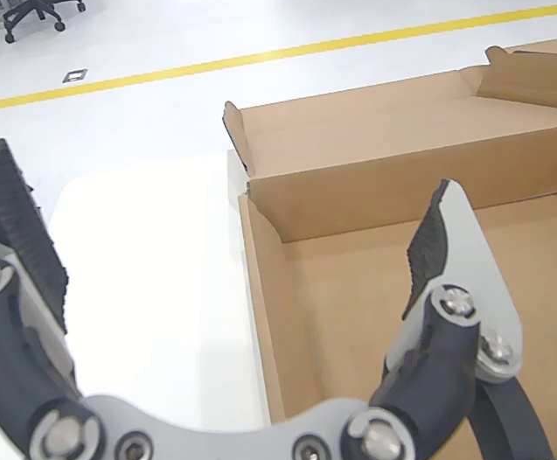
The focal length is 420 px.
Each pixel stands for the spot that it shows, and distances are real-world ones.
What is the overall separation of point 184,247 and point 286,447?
0.345m

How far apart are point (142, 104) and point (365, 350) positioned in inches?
70.10

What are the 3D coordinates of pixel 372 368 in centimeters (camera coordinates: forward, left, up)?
(30.7, -6.2, -9.2)

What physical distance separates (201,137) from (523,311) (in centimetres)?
145.7

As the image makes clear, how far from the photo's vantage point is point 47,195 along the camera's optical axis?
1504 millimetres

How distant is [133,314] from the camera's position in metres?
0.353

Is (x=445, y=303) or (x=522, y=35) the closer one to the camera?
(x=445, y=303)

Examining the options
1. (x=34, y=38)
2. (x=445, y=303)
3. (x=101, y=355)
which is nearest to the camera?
(x=445, y=303)

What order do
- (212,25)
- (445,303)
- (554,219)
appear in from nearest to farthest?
(445,303)
(554,219)
(212,25)

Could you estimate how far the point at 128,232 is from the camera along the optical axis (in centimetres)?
41.1

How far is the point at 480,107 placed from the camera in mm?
443

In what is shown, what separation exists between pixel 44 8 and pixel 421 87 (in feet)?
10.149

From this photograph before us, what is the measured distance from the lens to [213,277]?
375 millimetres

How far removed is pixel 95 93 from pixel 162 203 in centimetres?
182.4

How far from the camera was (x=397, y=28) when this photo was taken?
2.063 m

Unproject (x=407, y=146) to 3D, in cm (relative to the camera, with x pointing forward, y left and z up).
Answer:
(36.7, -11.0, 7.2)

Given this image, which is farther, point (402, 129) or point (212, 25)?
point (212, 25)

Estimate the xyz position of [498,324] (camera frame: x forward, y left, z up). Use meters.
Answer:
(0.094, -0.045, -0.019)

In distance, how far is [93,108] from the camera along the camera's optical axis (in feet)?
6.057

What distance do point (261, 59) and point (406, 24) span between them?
78.3 cm

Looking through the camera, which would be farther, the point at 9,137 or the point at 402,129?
the point at 9,137

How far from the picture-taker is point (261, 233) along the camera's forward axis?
32.8 cm

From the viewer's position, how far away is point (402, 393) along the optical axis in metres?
0.077
